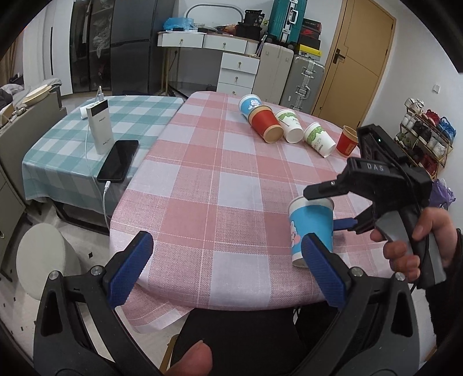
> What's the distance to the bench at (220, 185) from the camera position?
approx. 13.0 in
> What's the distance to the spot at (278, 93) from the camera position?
approx. 73.0 in
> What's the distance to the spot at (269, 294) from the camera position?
approx. 8.1 in
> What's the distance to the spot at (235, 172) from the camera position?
approx. 14.3 in
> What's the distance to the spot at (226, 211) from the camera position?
approx. 11.5 in
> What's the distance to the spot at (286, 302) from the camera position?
approx. 8.1 in
